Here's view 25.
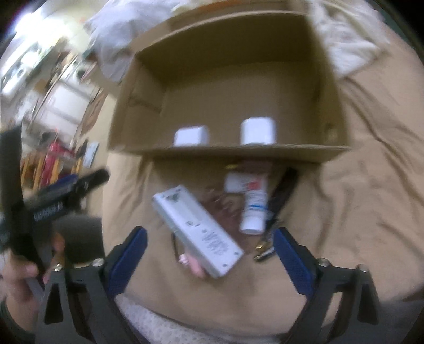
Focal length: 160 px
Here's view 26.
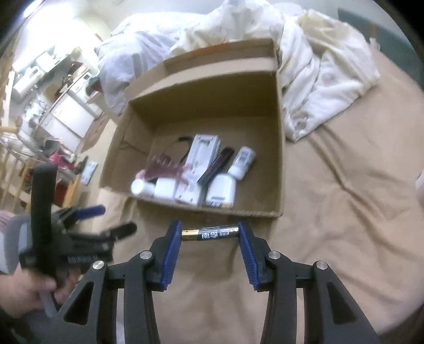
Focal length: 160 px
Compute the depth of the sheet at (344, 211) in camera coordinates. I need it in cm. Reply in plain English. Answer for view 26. Approximately 17.8 centimetres.
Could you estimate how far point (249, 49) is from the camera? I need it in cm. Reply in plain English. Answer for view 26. About 26.8 centimetres.
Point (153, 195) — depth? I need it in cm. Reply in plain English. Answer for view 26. Close to 27.9 centimetres.
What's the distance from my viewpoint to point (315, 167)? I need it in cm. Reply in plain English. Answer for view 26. Estimated at 22.6 centimetres.
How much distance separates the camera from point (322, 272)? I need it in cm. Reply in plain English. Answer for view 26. Its depth is about 5.7 centimetres.
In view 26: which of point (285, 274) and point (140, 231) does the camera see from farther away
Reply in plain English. The farther one is point (140, 231).
